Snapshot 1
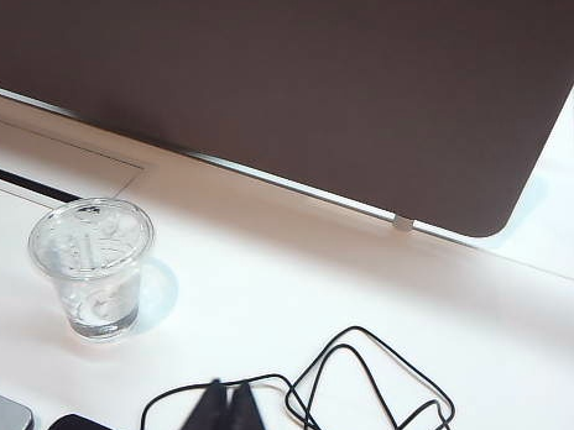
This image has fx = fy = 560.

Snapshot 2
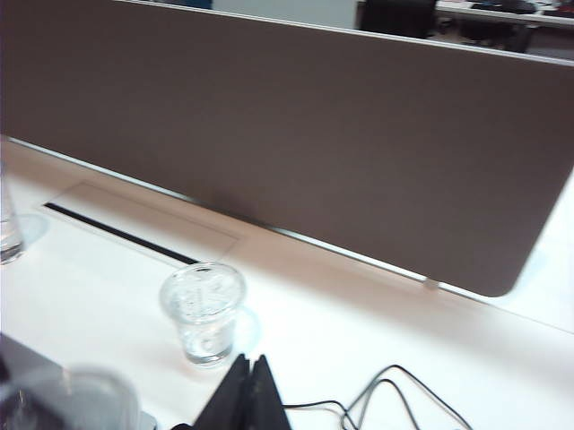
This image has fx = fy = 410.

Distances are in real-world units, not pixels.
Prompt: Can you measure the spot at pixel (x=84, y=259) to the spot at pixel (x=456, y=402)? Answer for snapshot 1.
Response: That's roughly 0.339 m.

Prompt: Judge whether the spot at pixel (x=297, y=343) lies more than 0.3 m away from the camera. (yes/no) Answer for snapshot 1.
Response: Yes.

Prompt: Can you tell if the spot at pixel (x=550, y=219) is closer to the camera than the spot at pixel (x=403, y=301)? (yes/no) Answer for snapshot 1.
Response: No.

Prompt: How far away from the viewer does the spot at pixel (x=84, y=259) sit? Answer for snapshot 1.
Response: Roughly 0.445 m from the viewpoint.

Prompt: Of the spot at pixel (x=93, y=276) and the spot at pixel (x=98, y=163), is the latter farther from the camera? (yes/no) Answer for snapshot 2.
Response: Yes.

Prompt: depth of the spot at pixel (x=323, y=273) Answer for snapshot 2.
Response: Its depth is about 0.652 m.

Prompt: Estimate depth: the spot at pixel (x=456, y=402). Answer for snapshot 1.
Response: It's roughly 0.503 m from the lens.

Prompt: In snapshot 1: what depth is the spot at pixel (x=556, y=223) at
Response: The depth is 0.704 m.

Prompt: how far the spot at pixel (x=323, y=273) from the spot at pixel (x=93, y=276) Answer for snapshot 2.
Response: That's roughly 0.355 m.

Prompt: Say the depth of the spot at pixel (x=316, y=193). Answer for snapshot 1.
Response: 0.699 m, roughly.

